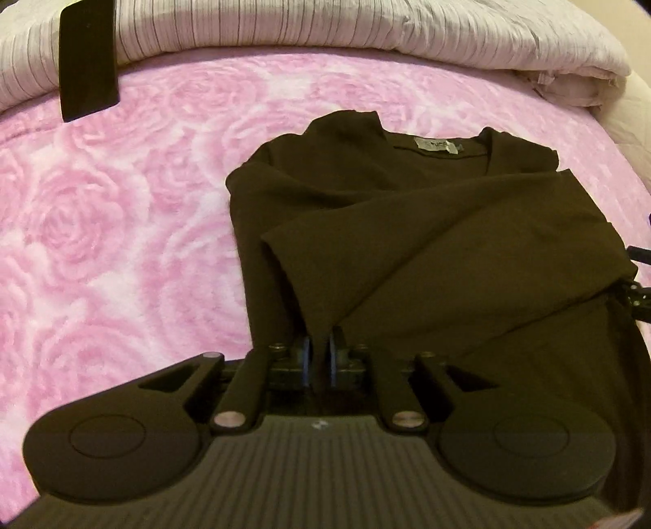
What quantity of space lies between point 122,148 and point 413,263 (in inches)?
9.95

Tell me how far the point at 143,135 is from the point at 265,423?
0.26m

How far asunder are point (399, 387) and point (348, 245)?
4.01 inches

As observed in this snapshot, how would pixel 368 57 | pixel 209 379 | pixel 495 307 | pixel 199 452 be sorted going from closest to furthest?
pixel 199 452 < pixel 209 379 < pixel 495 307 < pixel 368 57

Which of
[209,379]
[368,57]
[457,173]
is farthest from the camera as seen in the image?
[368,57]

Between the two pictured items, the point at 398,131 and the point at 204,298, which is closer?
the point at 204,298

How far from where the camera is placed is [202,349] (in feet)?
0.52

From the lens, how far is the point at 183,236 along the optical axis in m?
0.19

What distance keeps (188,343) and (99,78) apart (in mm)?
308

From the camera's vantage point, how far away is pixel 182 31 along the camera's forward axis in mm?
240

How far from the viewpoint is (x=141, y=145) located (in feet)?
0.70

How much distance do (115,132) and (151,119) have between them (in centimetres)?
3.9

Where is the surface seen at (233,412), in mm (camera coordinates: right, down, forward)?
(-21, 35, 63)

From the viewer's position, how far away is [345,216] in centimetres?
17.6

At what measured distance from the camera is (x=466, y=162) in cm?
26.3

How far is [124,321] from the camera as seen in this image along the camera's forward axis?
6.03 inches

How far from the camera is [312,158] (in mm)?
217

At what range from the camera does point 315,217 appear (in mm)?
173

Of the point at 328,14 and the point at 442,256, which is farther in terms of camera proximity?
the point at 328,14

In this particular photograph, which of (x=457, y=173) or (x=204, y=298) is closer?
(x=204, y=298)

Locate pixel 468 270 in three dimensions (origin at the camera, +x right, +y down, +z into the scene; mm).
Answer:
(96, 5, 182)

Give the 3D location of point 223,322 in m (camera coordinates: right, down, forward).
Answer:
(-0.058, 0.034, 0.169)

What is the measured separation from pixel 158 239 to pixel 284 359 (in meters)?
0.13
